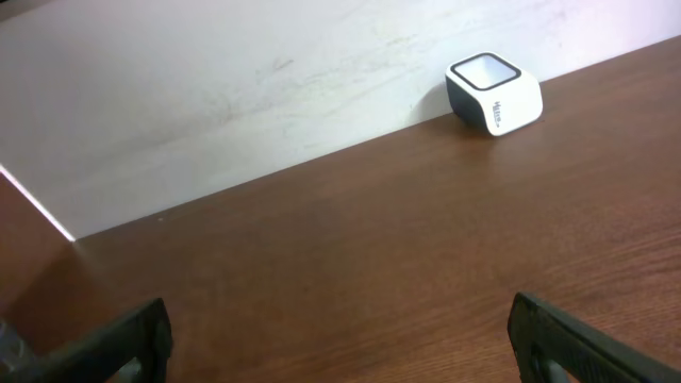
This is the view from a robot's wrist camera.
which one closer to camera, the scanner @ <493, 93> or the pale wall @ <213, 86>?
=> The scanner.
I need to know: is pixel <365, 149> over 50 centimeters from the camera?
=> Yes.
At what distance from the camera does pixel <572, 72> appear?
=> Approximately 59.5 centimeters.
